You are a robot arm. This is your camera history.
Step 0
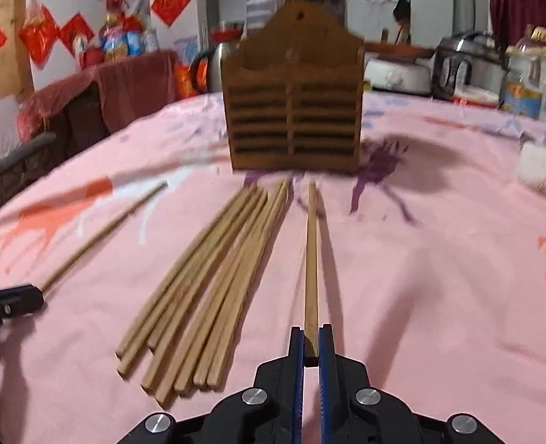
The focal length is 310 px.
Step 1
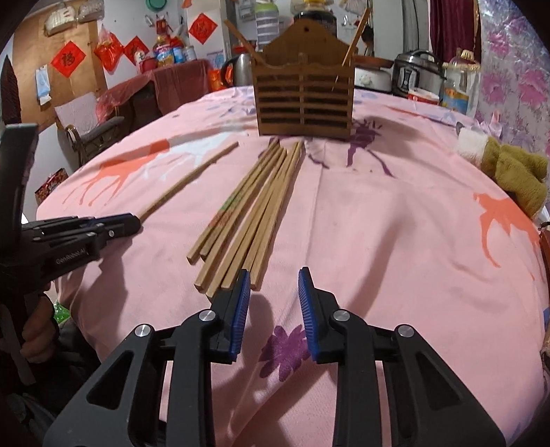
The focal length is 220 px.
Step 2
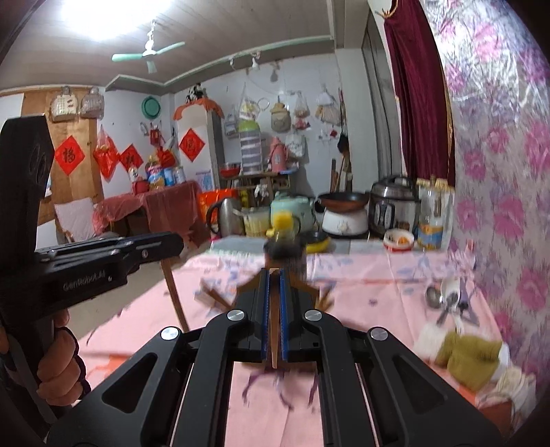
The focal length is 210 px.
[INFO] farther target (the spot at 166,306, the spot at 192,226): the spot at 192,226
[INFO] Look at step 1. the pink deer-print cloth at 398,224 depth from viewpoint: 15.7 cm
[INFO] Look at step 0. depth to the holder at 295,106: 29.8 cm
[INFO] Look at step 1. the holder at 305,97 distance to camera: 26.3 cm
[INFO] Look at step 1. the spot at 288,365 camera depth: 8.3 cm
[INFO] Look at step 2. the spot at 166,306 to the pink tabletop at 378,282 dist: 60.8 cm
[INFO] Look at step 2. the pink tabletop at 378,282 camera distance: 52.9 cm
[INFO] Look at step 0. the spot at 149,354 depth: 15.3 cm
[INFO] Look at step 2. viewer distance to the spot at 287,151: 224.0 cm
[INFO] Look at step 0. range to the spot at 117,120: 163.9 cm
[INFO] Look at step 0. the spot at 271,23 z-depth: 30.6 cm
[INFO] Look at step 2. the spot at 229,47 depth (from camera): 169.9 cm
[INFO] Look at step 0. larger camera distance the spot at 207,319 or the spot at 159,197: the spot at 159,197
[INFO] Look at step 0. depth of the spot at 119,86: 157.9 cm
